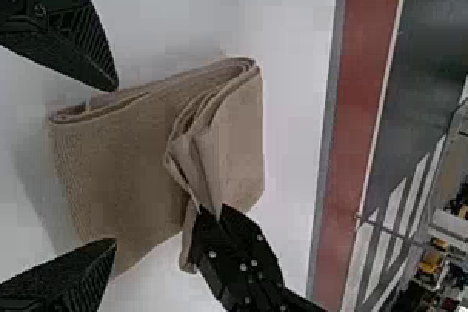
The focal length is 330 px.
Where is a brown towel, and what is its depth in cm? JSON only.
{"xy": [119, 145], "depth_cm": 28.3}
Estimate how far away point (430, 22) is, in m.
3.281
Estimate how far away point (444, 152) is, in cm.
585.5
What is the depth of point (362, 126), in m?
2.823
